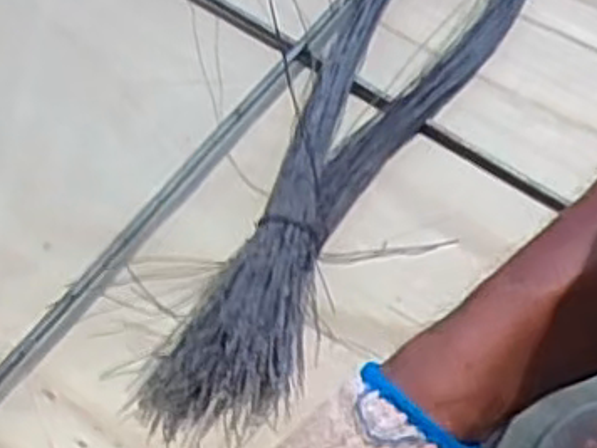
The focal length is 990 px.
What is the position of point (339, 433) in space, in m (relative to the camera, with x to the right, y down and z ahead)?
(0.014, 0.074, 0.361)

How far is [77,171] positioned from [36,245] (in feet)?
0.185

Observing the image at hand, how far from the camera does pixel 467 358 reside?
0.365 meters

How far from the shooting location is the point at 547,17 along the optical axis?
2.189ft

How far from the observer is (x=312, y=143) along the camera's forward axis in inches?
22.48

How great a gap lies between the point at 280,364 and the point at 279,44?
0.224 meters

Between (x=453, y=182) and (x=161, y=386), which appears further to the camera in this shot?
(x=453, y=182)

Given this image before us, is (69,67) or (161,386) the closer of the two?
(161,386)

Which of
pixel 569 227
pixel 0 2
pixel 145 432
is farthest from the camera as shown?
pixel 0 2

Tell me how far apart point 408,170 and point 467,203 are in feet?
0.127

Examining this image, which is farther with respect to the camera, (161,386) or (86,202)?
(86,202)

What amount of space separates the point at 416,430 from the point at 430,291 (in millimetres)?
206

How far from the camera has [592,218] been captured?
0.392m

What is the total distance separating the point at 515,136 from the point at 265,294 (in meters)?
0.204

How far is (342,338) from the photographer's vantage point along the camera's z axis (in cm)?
54.2

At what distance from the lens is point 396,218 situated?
0.577m

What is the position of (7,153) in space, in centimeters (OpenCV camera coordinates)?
(-17.1, -4.1, 56.7)

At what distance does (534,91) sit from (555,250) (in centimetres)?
27.3

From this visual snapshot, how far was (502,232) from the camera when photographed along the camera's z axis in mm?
577

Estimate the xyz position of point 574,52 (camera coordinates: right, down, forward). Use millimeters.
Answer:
(178, -112, 658)

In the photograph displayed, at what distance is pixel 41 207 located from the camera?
55.5cm

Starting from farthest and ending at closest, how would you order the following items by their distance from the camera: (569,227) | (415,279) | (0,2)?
1. (0,2)
2. (415,279)
3. (569,227)

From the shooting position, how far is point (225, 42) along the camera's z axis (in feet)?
2.056
